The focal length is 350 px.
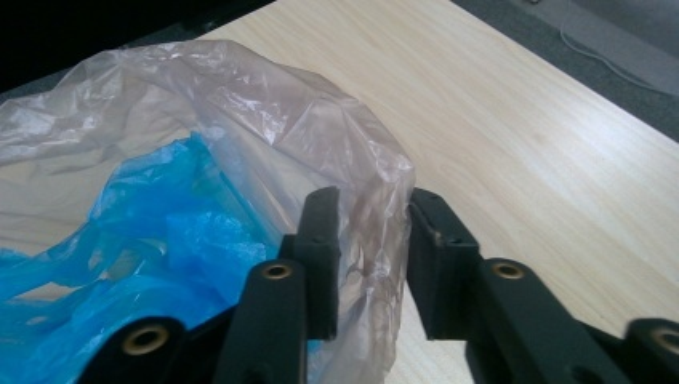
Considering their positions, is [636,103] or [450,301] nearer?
[450,301]

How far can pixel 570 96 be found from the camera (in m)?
0.313

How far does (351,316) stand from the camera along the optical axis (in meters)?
0.084

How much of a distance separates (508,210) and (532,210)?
0.018 m

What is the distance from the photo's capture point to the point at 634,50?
1283mm

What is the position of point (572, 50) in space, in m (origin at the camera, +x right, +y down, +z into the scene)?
(0.864, -0.524, 1.277)

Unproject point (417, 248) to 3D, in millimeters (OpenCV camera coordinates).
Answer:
(19, 14, 87)

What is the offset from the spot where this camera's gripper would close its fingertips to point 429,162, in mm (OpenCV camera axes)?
(64, -30, 166)

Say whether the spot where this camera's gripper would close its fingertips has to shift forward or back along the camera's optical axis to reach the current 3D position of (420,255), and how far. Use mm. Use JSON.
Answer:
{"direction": "back", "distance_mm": 28}

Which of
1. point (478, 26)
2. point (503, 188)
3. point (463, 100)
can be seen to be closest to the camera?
point (503, 188)

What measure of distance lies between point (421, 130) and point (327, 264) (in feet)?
0.794

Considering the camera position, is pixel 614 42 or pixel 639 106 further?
pixel 614 42

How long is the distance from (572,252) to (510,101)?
0.140 m

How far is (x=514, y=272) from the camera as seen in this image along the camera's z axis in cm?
7.0

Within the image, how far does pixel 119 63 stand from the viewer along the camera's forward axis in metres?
0.137

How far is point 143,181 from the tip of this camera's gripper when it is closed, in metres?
0.093

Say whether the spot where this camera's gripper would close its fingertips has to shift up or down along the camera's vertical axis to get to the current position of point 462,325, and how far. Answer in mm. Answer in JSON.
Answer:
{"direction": "down", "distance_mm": 23}

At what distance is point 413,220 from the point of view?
0.299 ft

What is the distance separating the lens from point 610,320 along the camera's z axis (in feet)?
0.724

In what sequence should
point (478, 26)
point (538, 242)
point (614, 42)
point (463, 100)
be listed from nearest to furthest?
1. point (538, 242)
2. point (463, 100)
3. point (478, 26)
4. point (614, 42)

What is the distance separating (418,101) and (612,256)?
18.7 cm

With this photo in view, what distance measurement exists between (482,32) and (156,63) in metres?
0.327

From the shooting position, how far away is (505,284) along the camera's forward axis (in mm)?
65

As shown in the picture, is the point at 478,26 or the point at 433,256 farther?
the point at 478,26

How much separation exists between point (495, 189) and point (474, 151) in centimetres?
3.7

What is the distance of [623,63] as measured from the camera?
4.096 feet

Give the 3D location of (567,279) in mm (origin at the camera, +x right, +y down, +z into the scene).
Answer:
(154, 59, 233)
